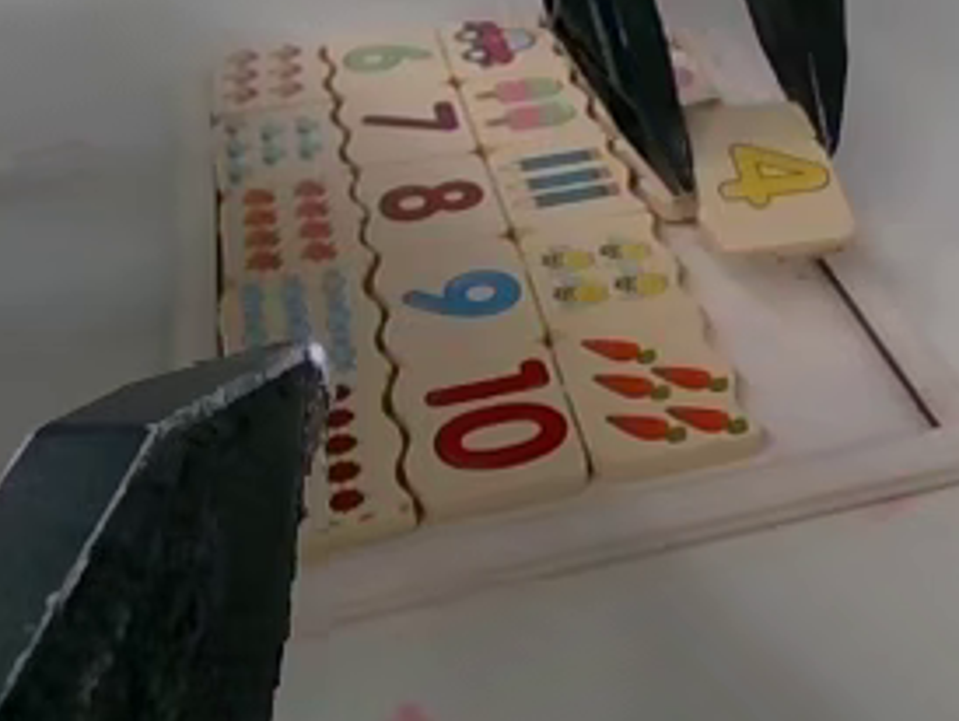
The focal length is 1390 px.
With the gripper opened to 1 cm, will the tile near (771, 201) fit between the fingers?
no
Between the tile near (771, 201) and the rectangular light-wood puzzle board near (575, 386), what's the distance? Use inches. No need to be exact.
roughly 2 in
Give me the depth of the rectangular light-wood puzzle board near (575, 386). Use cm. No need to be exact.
roughly 25 cm
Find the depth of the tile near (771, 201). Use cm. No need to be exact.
roughly 27 cm
